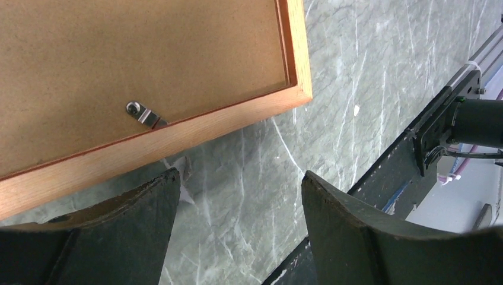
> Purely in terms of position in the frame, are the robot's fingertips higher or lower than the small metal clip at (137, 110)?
Lower.
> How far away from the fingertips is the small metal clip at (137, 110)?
0.065 m.
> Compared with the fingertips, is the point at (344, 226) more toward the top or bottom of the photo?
Bottom.
